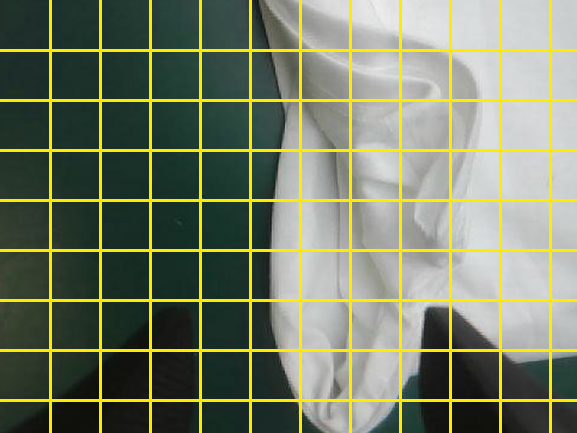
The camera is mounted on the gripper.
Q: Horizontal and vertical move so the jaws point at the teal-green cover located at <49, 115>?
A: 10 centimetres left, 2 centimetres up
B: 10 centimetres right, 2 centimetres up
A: A
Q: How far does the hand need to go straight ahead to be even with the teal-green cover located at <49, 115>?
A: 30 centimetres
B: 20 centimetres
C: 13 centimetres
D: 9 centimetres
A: C
